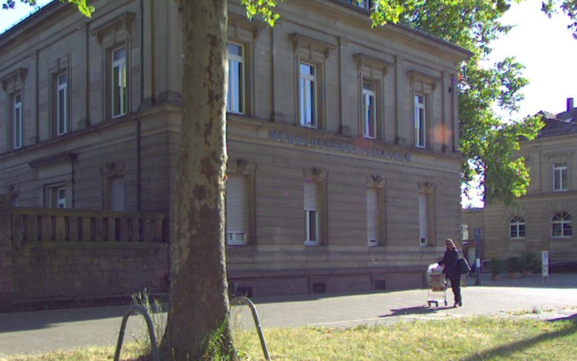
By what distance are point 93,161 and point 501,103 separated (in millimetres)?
26586

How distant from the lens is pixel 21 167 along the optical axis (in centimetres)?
2430

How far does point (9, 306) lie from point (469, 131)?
26.8 m

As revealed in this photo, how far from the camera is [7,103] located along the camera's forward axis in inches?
1011

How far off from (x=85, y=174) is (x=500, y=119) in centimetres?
2708

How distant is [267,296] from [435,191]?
1130 cm

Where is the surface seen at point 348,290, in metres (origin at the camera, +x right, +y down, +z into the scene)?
(2.01, 3.62, 23.08)

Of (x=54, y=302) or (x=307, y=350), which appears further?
(x=54, y=302)

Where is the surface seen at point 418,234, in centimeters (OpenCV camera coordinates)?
(498, 209, 2696)

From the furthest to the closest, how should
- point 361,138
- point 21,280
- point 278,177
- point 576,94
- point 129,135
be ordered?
point 576,94, point 361,138, point 278,177, point 129,135, point 21,280

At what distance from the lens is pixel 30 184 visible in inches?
933

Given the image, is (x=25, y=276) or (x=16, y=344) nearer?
(x=16, y=344)

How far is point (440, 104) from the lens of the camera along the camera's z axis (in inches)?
1149

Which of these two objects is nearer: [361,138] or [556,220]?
[361,138]

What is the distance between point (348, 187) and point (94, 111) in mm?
9096

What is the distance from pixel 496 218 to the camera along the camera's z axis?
57772mm

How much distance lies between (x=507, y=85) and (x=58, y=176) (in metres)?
27.1

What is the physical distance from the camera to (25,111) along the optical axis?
80.6ft

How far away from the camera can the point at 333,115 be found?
23.8m

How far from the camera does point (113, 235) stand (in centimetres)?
1675

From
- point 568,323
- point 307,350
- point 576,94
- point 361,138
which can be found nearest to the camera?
point 307,350

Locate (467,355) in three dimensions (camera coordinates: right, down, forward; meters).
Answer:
(2.40, 2.29, 9.29)

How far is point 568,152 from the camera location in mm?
54470
